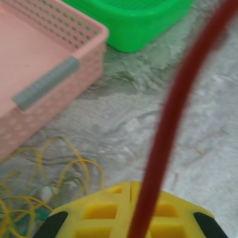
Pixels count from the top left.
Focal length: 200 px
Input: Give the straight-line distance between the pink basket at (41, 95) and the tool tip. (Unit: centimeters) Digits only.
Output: 15.3
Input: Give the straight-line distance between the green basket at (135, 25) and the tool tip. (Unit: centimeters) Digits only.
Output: 23.3
